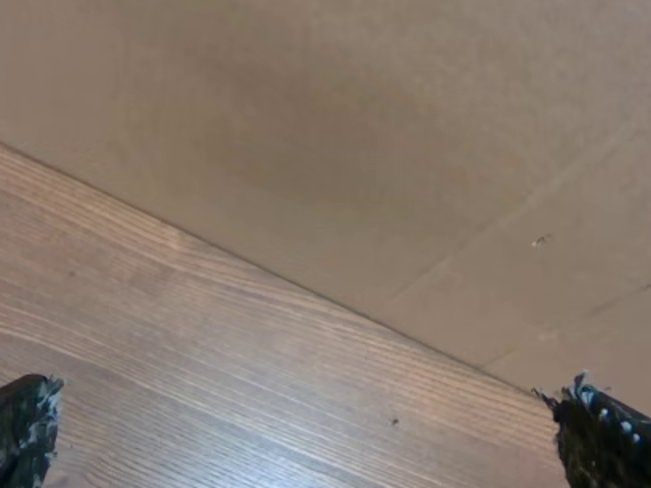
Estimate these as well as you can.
How far the fingers are from the plain brown board at (375, 104)? No need to be exact. 299 mm
